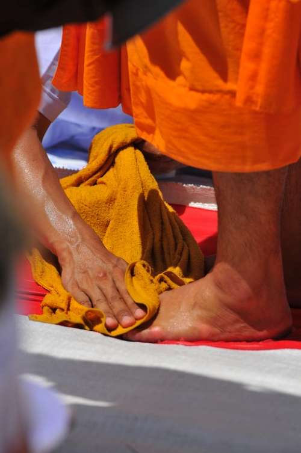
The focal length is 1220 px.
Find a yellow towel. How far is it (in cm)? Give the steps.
Location: (122, 233)
Edge pixels: (113, 335), (133, 126)
Size in the image = √((133 - 113)² + (335 - 126)²) = 210 px
True size ≈ 32.0 cm
Distance = focal length × true size / size in the image = 1220 × 32.0 / 210 = 185.9 cm
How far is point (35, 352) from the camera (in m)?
1.484
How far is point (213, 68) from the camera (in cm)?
146.2
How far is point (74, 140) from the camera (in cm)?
242.5
